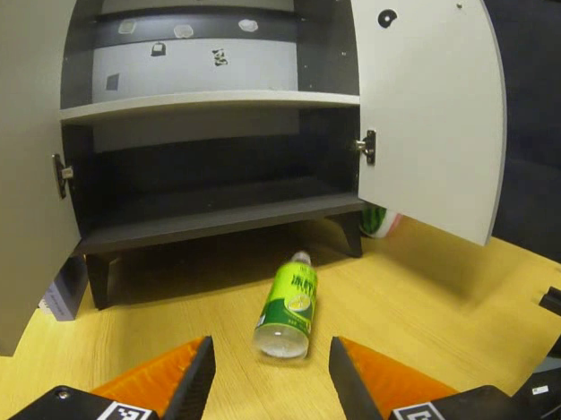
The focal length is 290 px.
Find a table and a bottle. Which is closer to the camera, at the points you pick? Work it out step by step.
Table: at (462, 296), depth ≈ 37.5 cm
Bottle: at (288, 305), depth ≈ 30.2 cm
Depths: 30.2 < 37.5
Closer to the camera: bottle
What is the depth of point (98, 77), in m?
0.455
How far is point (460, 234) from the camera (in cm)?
29.3
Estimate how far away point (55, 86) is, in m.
0.216
